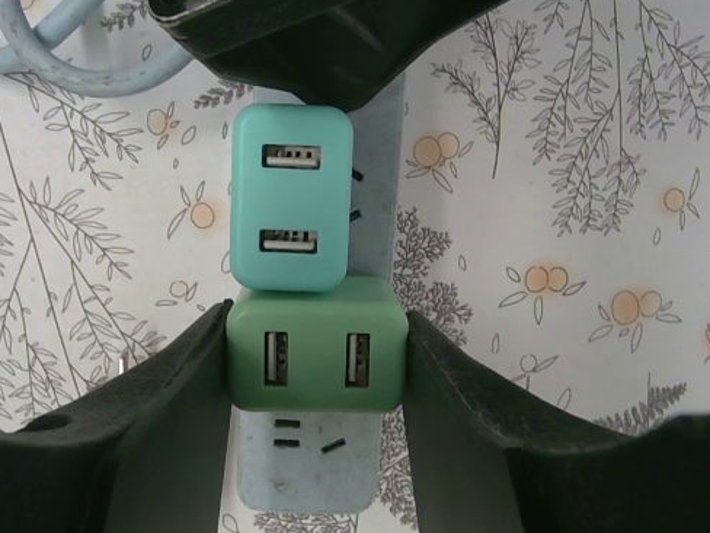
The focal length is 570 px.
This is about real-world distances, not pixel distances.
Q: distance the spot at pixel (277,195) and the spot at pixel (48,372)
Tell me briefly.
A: Approximately 0.126 m.
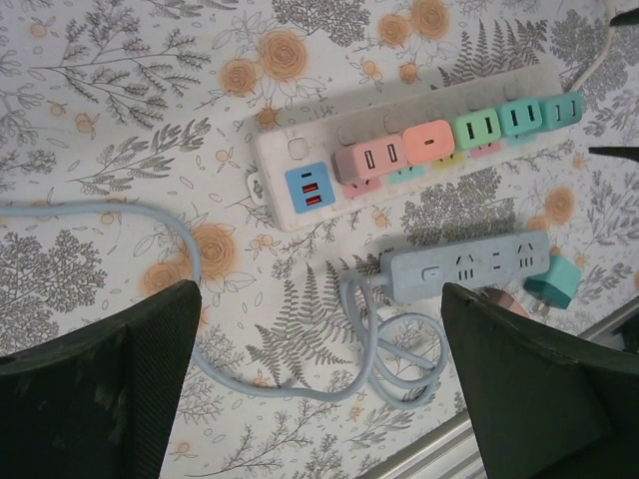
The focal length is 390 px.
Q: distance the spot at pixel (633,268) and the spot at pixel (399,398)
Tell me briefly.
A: Approximately 0.328 m.
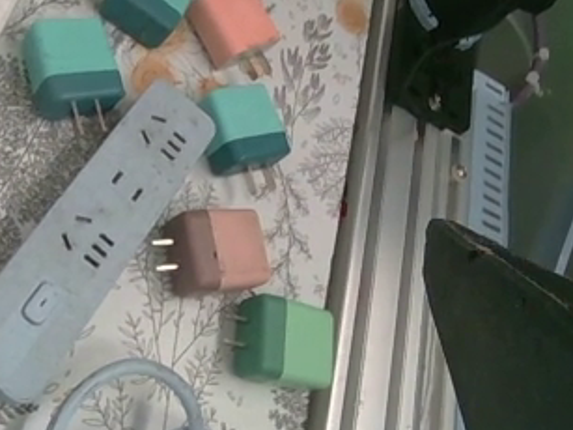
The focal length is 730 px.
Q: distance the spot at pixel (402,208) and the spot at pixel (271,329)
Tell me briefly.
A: Approximately 0.154 m.
